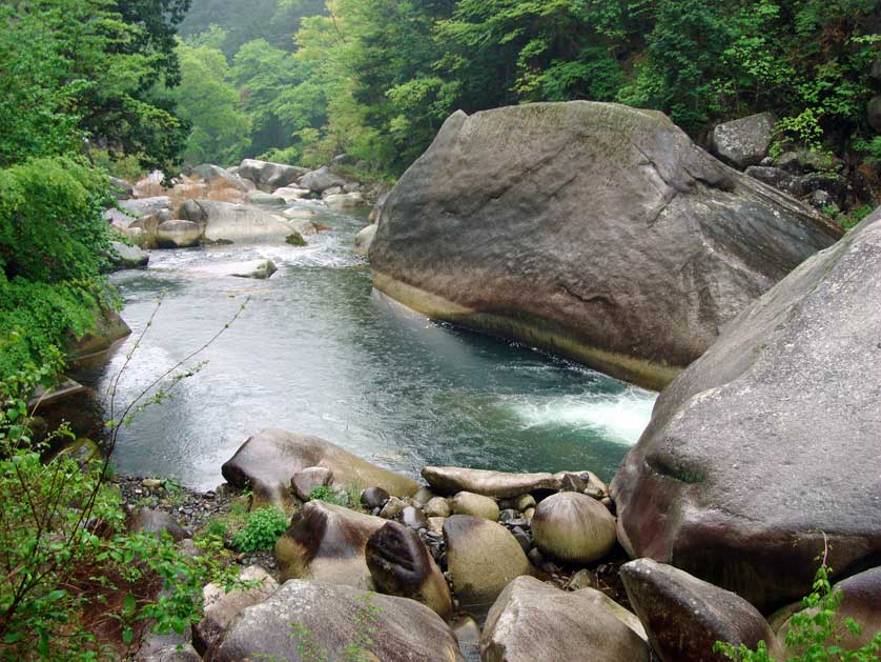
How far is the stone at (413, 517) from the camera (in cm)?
654.3
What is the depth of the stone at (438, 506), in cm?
682.2
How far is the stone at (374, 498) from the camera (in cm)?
692.2
